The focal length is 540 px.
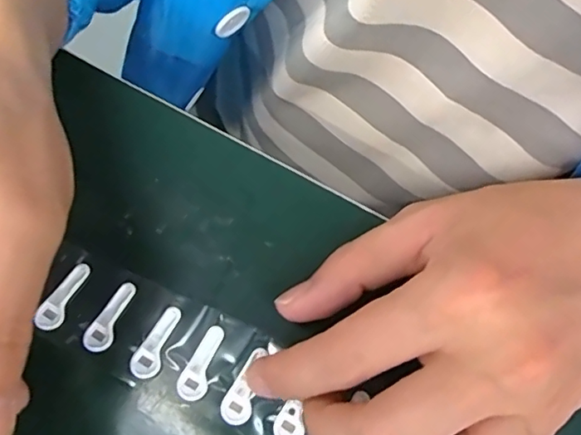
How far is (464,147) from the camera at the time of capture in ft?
0.82

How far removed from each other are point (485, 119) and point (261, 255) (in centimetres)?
11.3

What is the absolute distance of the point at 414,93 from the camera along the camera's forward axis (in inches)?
9.72

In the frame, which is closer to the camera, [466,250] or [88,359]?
[466,250]

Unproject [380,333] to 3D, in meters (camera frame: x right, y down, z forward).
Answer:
(0.027, 0.035, 0.161)

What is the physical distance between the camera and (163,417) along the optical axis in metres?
0.20

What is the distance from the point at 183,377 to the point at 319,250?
0.07 meters

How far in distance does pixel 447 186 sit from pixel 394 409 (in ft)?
0.48

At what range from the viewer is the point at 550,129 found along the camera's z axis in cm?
21.6

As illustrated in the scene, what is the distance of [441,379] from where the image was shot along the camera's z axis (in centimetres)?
15.1

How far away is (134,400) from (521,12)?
0.654 ft

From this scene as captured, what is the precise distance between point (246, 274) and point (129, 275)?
1.83 inches

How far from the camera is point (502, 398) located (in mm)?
150

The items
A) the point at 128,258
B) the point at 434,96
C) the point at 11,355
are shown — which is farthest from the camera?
the point at 434,96

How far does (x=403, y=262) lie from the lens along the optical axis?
0.639ft

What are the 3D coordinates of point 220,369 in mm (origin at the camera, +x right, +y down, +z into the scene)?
(-26, 57, 204)

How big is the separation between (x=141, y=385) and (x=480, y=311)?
0.412 ft

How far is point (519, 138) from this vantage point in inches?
8.95

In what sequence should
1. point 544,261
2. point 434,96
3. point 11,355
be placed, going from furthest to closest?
point 434,96, point 544,261, point 11,355

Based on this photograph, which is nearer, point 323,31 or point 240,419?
point 240,419

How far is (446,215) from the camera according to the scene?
0.19m

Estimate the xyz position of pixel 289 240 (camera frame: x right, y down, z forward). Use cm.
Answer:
(-0.1, 0.9, 22.1)
